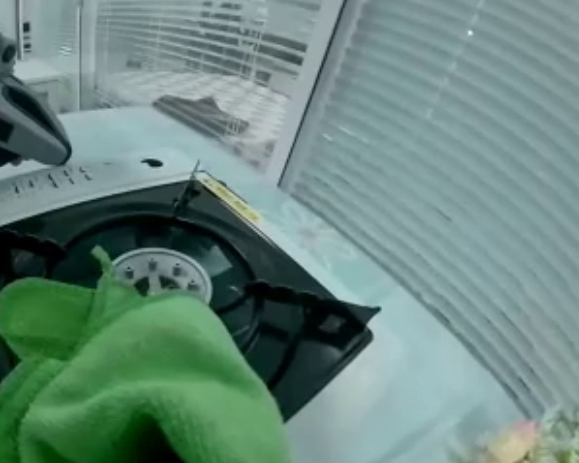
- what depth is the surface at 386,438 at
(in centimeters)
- Approximately 21.7 cm
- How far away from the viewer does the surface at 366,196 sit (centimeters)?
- Approximately 47.3 cm
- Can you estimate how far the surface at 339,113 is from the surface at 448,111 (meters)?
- Approximately 0.159 m
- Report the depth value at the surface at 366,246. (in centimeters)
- Approximately 48.4 cm
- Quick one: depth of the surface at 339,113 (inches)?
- Approximately 18.7 in
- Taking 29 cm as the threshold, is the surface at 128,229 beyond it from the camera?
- No
